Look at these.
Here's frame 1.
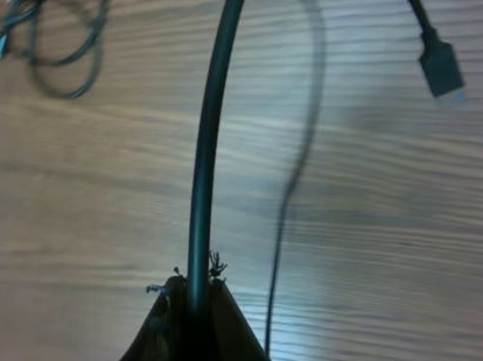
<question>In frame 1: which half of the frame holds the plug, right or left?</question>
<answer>right</answer>
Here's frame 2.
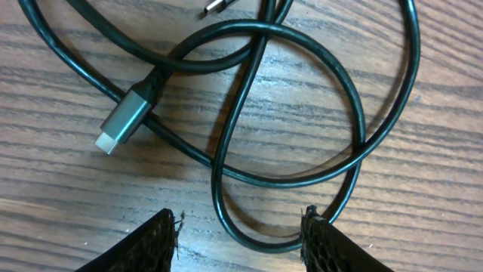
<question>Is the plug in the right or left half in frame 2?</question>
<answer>left</answer>
